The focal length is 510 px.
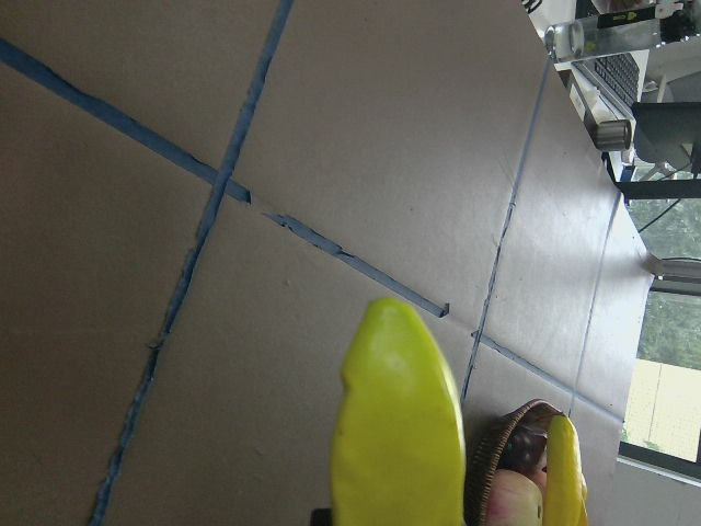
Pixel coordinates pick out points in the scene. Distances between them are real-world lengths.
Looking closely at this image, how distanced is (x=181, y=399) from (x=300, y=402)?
3.91 inches

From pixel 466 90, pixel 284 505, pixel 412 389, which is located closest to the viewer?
pixel 412 389

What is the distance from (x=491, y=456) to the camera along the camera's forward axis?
53.6cm

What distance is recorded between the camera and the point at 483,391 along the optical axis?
1.906 ft

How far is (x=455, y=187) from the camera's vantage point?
509 mm

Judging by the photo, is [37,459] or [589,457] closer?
[37,459]

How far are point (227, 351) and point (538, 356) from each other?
0.476 metres

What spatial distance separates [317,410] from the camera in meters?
0.399

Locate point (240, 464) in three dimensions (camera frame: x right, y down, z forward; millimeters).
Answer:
(-76, 137, 352)

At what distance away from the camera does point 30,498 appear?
0.261m

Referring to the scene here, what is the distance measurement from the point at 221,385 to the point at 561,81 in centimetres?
58.0

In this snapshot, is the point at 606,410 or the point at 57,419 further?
the point at 606,410

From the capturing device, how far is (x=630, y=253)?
36.24 inches

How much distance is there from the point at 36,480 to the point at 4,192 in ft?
0.485

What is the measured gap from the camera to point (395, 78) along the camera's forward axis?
433 millimetres

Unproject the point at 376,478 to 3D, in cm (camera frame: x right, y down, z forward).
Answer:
(0.7, 6.0, 14.3)

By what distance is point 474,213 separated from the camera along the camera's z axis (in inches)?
21.22

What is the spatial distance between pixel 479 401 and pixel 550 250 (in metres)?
0.235

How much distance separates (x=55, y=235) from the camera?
0.260m

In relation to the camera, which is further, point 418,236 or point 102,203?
point 418,236

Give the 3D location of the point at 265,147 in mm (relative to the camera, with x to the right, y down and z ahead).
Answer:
(-58, -80, 346)

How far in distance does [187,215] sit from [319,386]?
17.1cm

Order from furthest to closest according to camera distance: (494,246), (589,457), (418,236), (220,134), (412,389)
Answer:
1. (589,457)
2. (494,246)
3. (418,236)
4. (220,134)
5. (412,389)
